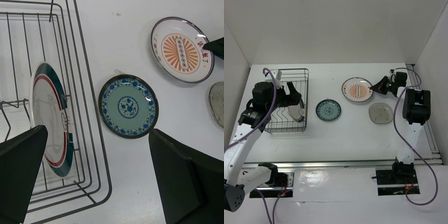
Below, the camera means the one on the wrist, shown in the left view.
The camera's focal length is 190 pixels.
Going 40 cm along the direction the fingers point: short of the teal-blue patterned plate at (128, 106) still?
No.
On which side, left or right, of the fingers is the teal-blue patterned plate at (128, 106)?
Right.
